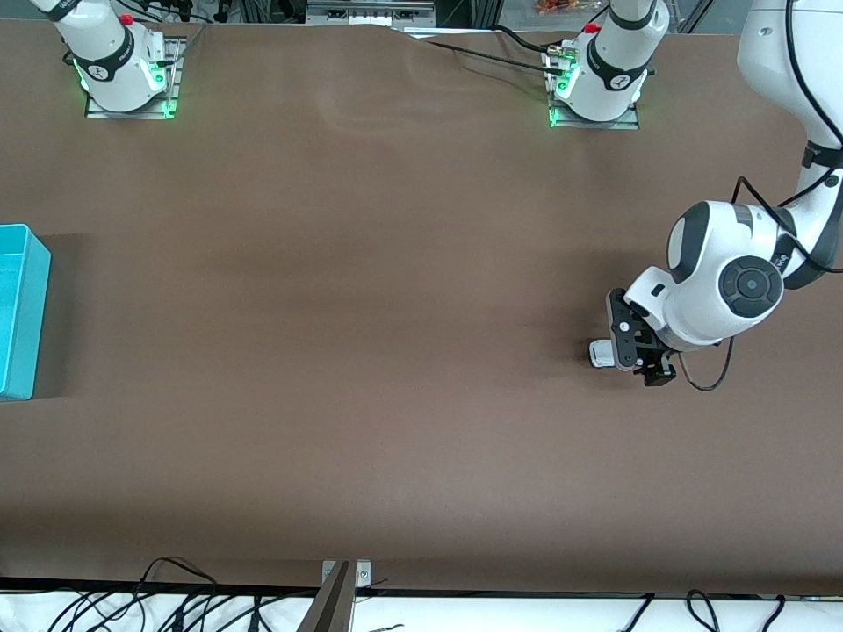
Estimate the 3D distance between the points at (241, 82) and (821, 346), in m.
1.29
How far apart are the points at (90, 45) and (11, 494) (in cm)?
84.1
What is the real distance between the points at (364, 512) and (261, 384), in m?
0.30
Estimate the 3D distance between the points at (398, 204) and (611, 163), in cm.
46.3
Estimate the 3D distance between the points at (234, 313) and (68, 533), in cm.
47.1
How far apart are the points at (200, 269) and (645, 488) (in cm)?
91.5
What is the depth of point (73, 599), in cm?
94.4
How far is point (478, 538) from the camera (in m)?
0.98
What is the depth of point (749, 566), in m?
0.96
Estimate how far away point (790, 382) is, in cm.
106.7
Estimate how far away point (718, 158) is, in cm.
121.4
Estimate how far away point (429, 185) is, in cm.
119.2
